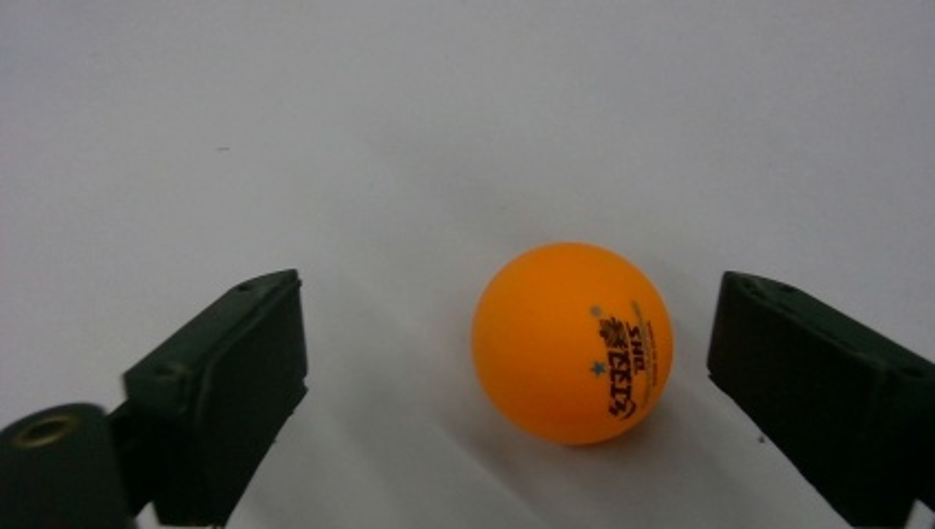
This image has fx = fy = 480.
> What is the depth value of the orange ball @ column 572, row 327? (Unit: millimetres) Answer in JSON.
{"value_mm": 81}
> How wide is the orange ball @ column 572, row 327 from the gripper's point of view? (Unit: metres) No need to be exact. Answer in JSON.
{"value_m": 0.04}
